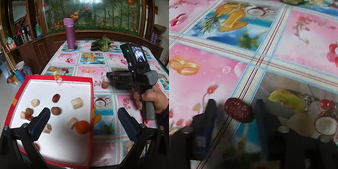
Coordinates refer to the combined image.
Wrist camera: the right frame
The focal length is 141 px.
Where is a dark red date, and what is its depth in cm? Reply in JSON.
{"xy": [239, 110], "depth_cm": 11.6}
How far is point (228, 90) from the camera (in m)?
0.144
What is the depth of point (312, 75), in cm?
14.0
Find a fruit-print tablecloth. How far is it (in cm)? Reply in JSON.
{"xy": [317, 39], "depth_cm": 17.3}
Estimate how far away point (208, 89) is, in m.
0.148
